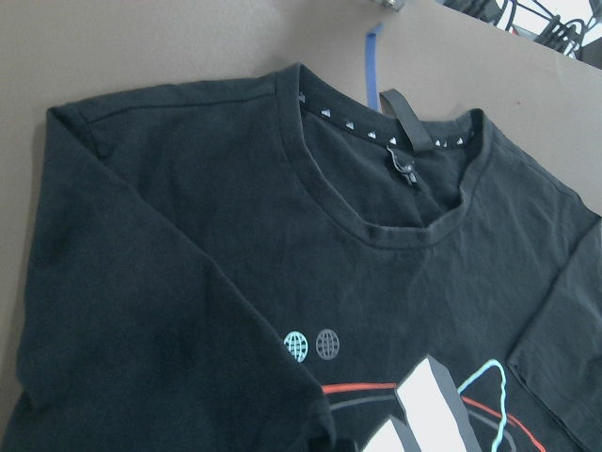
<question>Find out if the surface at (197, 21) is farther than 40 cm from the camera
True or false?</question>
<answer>false</answer>
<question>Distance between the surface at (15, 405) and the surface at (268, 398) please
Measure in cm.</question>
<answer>I'd say 11.4 cm.</answer>
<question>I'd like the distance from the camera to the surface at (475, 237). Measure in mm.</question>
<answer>I'd say 358 mm.</answer>
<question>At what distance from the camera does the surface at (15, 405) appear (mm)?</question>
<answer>Approximately 196 mm.</answer>
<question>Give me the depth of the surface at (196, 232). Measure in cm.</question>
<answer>Depth: 24.9 cm.</answer>
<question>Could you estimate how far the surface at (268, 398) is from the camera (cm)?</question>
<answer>About 20.7 cm.</answer>
